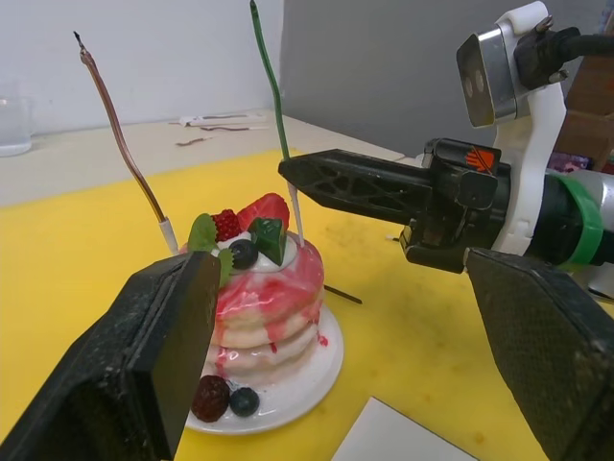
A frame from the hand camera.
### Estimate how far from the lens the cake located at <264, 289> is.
The distance from the camera to the cake located at <264, 289> is 17.6 cm.

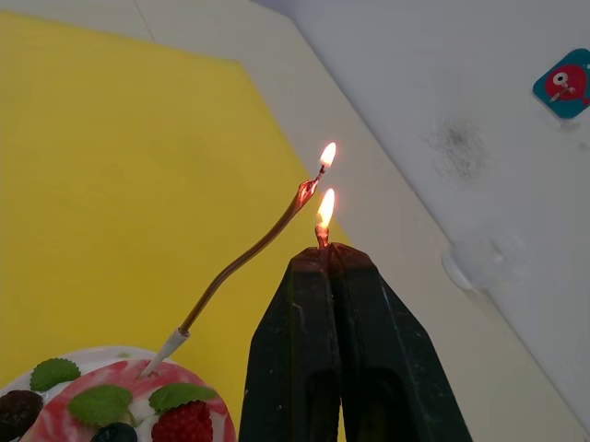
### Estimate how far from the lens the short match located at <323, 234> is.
The distance from the camera to the short match located at <323, 234> is 11.0 cm.

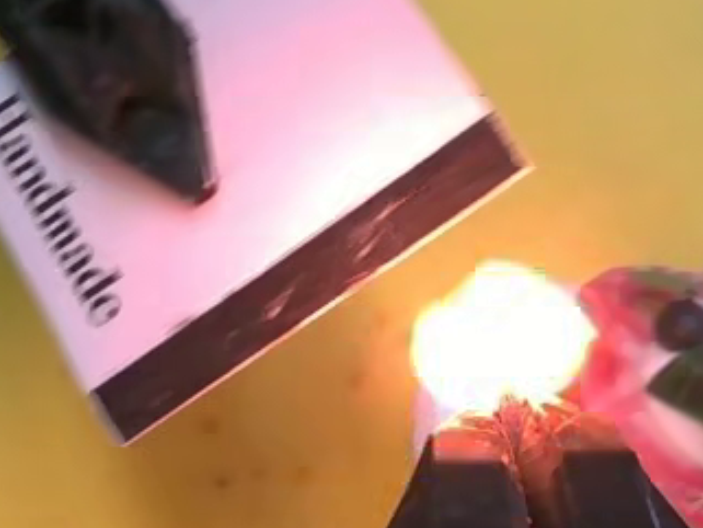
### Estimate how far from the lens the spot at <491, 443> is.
The distance from the camera to the spot at <491, 443> is 8.3 cm.

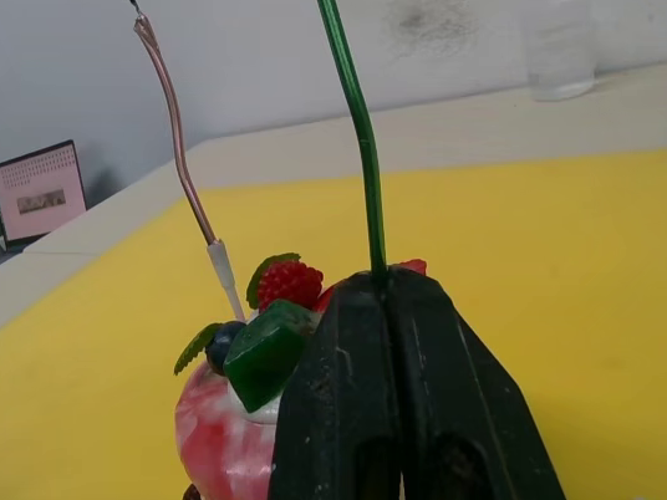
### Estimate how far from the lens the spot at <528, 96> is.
The distance from the camera to the spot at <528, 96> is 56.3 cm.

